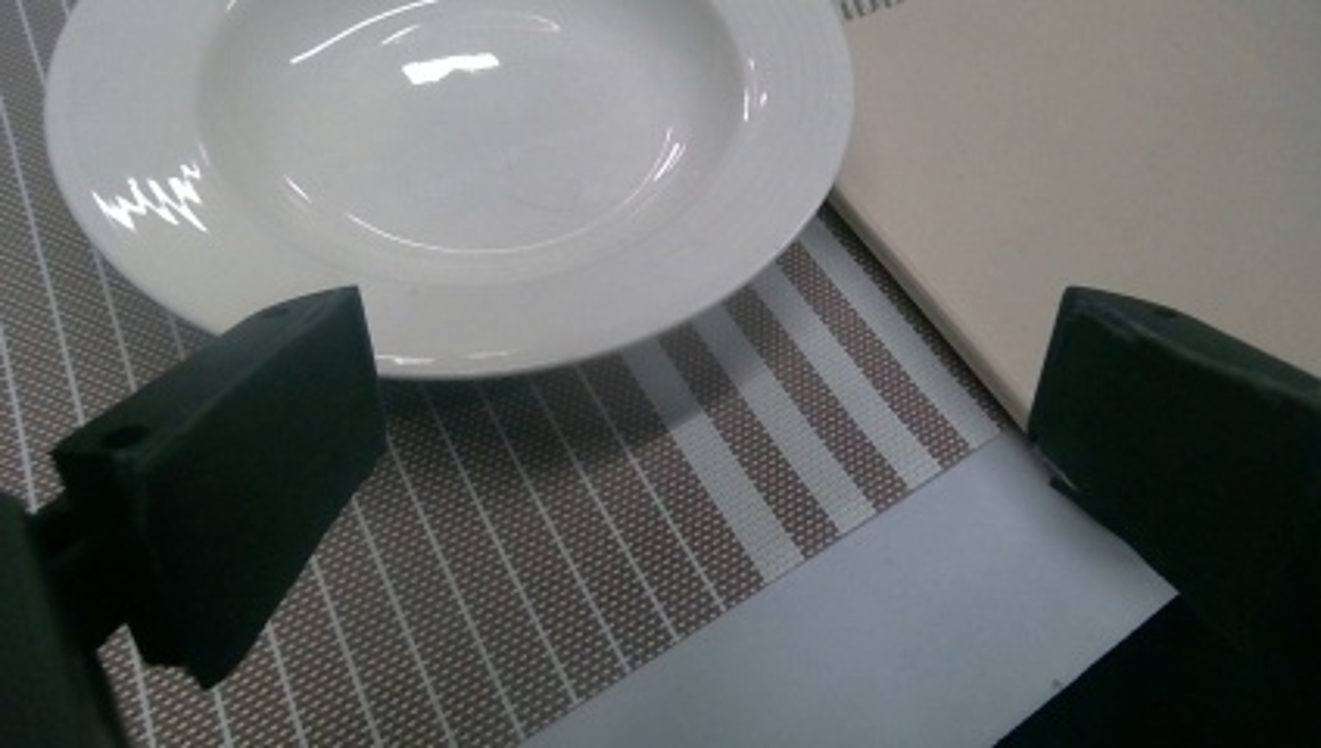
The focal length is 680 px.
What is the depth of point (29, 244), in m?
0.182
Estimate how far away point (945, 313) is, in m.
0.189
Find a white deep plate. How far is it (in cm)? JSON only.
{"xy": [537, 163], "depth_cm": 20.6}
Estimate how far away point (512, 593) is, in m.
0.152
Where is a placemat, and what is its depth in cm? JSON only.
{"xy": [599, 493], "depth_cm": 16.5}
